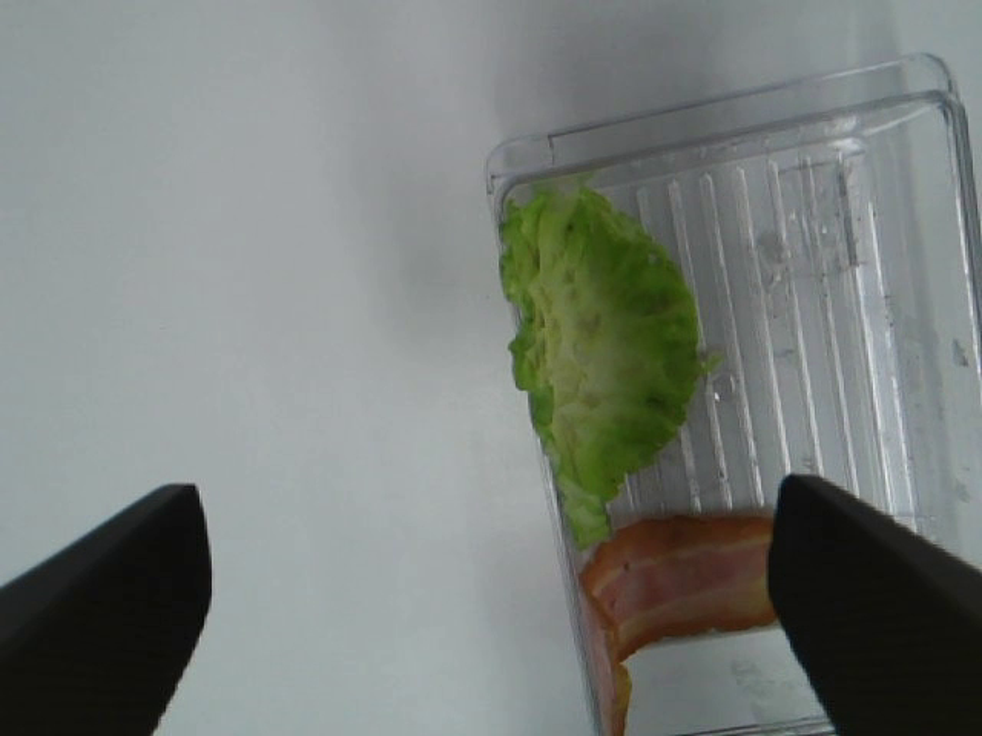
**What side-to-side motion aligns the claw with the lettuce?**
right: 44 mm

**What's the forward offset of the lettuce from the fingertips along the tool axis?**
140 mm

